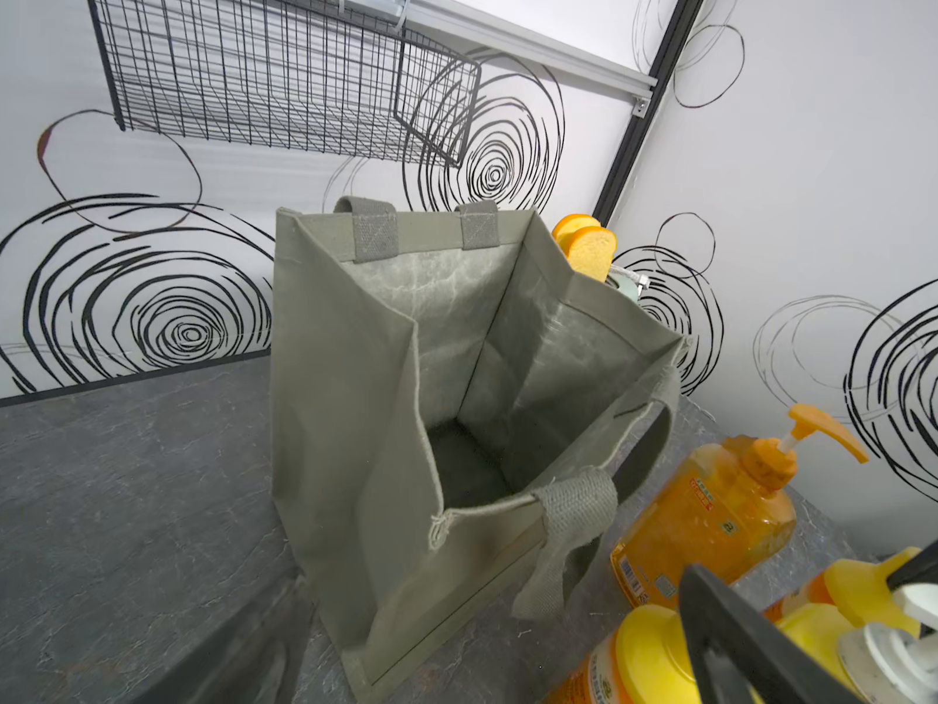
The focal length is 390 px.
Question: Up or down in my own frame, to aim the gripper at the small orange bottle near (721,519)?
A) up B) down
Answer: B) down

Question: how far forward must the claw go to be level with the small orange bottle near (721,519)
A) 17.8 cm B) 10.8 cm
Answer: A) 17.8 cm

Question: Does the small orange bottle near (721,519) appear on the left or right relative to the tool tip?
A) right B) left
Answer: A) right

